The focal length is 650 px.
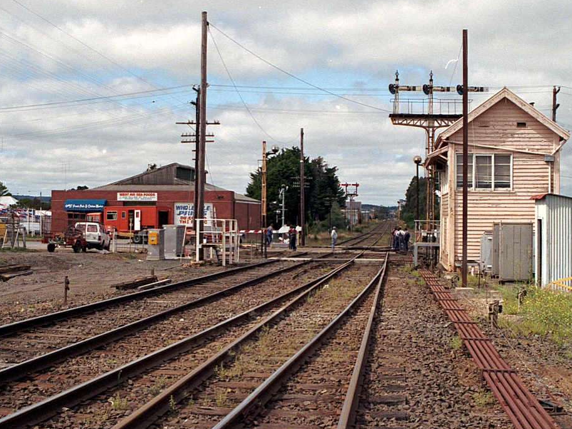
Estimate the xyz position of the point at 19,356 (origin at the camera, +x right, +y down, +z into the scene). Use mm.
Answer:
(-3594, 1912, 8787)

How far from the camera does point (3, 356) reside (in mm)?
8749

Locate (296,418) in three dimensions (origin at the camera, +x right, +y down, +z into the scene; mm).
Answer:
(97, 1964, 6266)

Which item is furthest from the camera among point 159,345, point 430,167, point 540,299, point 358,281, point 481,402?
point 430,167

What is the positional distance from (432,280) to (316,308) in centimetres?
795

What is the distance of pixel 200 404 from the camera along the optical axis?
667cm

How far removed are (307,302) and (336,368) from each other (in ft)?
22.9

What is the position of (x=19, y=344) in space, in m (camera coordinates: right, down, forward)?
(-3.92, 1.92, 9.59)

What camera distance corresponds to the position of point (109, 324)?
11.5 metres

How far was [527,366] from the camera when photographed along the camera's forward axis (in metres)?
8.84

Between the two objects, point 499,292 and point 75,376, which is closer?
point 75,376

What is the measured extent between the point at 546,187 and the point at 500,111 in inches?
124

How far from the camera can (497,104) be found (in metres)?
23.0

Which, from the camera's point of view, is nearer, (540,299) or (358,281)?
(540,299)

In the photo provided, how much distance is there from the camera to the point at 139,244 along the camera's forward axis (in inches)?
1912

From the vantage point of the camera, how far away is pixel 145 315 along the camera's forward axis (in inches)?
502

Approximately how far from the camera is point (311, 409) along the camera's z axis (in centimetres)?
653

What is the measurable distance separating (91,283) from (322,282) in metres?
6.96

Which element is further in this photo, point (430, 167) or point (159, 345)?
point (430, 167)

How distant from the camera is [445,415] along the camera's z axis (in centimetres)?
641

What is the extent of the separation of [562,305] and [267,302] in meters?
6.01

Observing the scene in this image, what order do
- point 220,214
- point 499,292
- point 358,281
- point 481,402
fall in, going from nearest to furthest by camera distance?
1. point 481,402
2. point 499,292
3. point 358,281
4. point 220,214

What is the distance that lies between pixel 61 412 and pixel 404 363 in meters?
4.56
